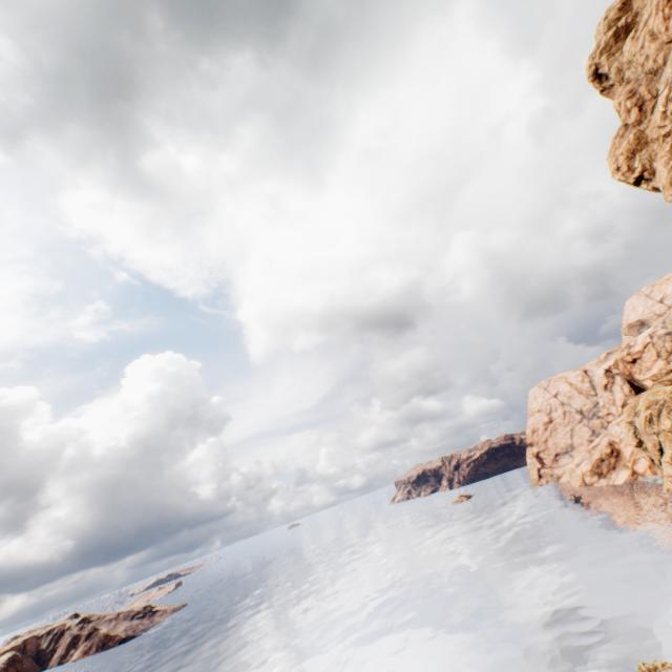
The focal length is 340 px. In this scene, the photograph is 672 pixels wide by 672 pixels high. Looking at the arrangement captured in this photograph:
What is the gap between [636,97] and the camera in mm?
18594

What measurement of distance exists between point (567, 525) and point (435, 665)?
38682 mm

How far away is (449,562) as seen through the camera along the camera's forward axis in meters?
61.0

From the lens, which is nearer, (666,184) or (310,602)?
(666,184)

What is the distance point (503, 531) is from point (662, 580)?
123 feet

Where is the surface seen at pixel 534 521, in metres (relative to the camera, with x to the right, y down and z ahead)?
(39.23, 36.54, 66.25)

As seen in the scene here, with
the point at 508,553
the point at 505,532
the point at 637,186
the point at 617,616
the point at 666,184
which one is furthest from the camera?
the point at 505,532

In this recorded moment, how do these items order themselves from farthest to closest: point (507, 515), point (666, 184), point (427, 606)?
1. point (507, 515)
2. point (427, 606)
3. point (666, 184)

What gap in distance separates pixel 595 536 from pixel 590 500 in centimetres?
2185

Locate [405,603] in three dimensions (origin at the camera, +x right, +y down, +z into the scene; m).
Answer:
(10.42, 39.89, 50.16)

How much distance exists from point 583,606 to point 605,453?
2212 inches

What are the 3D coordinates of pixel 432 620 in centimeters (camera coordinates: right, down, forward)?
(1205, 3561, 4212)

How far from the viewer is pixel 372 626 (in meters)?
46.6

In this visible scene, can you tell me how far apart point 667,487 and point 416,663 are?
169ft

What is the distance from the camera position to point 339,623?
51.9 meters

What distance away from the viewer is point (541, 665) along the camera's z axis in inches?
1092

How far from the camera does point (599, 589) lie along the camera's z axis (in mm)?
35375

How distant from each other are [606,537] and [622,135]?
2078 inches

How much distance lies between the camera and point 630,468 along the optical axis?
7062 centimetres

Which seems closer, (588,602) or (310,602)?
(588,602)

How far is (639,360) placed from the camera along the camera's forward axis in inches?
3012

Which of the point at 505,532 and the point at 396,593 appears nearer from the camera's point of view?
the point at 396,593

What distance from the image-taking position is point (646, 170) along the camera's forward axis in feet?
61.8
